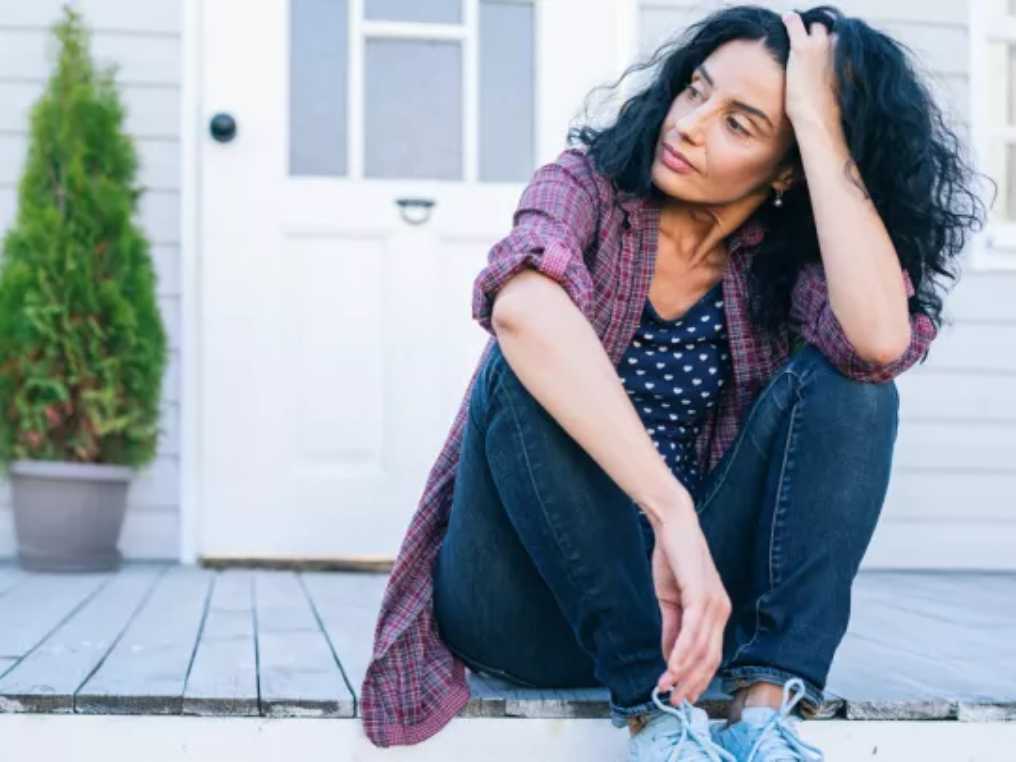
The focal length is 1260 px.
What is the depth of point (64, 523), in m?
2.818
